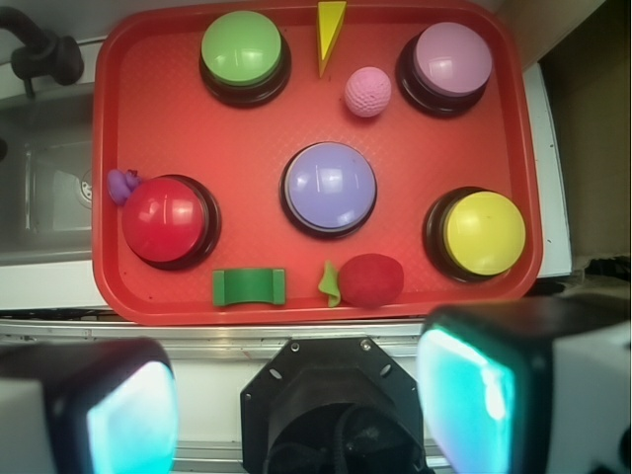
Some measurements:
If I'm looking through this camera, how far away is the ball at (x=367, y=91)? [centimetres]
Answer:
27.4 cm
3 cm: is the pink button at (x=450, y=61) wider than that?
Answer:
yep
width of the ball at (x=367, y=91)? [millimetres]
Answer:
41 mm
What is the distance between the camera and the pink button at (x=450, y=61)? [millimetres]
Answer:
276 mm
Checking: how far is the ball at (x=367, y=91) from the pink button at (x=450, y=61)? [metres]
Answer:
0.081 m
